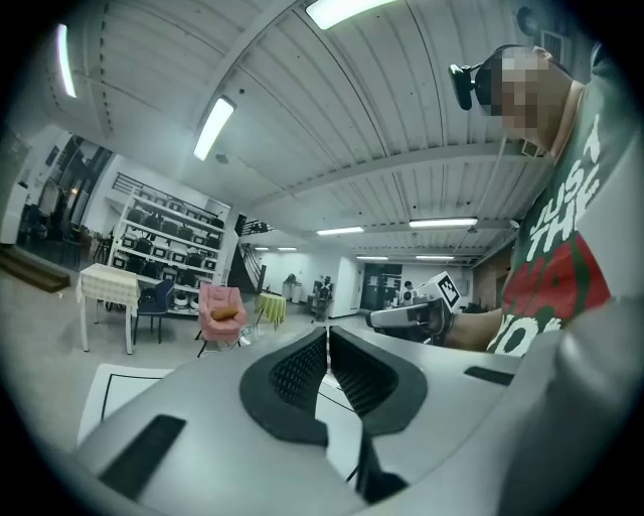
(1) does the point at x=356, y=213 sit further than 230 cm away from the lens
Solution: Yes
